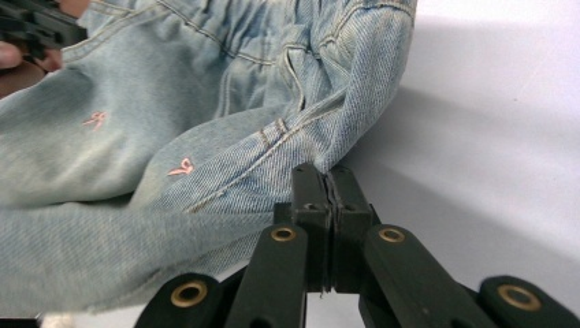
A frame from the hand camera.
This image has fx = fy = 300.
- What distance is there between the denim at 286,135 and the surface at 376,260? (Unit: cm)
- approximately 5.8 centimetres
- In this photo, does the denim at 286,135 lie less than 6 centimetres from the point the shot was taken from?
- no
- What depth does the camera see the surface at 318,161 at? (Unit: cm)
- approximately 10.8 centimetres
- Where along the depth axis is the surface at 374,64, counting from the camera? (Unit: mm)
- approximately 98 millimetres
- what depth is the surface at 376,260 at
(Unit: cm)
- approximately 6.3 centimetres
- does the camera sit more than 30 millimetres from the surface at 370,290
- yes
